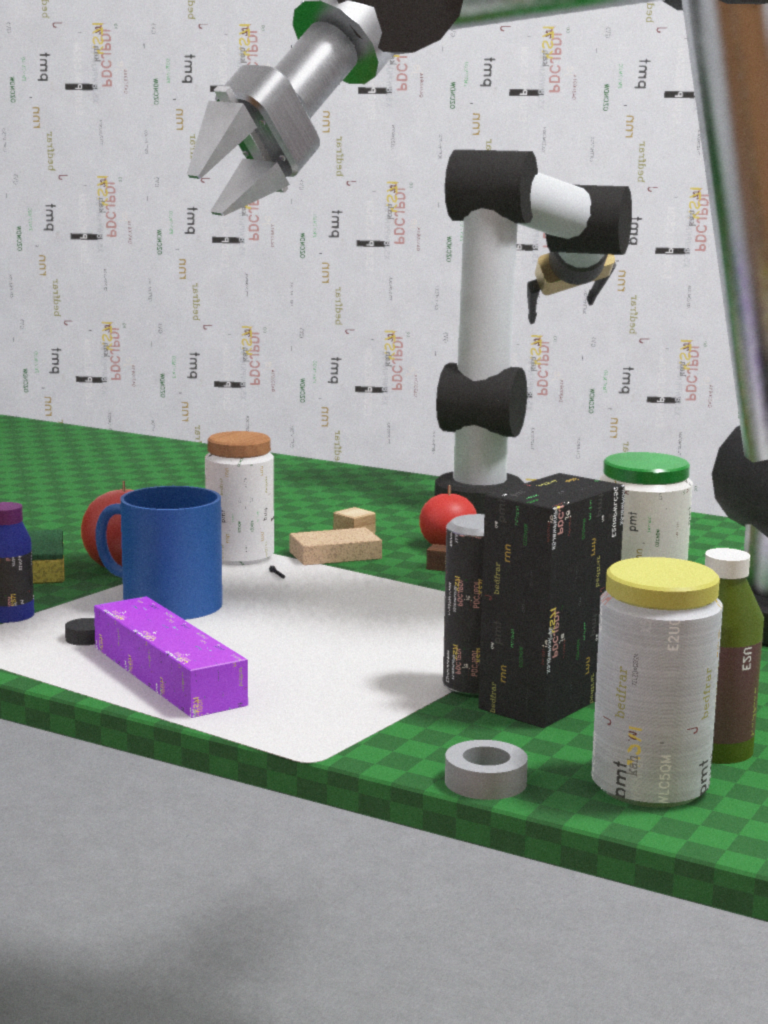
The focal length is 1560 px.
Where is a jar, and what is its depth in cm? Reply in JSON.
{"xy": [243, 494], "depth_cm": 150.6}
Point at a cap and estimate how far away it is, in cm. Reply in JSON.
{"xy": [80, 632], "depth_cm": 129.3}
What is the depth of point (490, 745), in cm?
105.8
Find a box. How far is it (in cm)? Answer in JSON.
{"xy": [335, 546], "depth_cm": 153.7}
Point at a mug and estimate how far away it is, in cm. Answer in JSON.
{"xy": [168, 547], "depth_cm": 134.5}
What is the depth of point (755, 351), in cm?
127.6
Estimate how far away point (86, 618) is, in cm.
132.4
